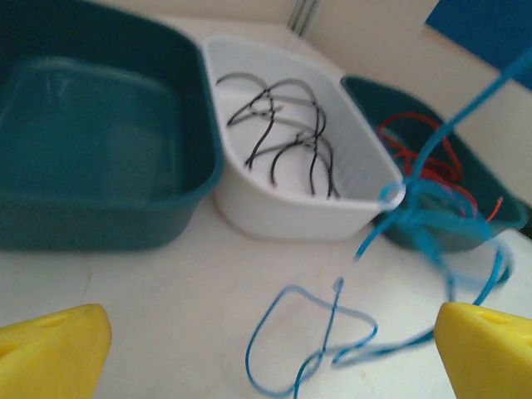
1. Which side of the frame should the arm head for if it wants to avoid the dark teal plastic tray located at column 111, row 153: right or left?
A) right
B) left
A) right
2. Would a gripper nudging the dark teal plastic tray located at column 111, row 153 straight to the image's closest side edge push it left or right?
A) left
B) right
A) left
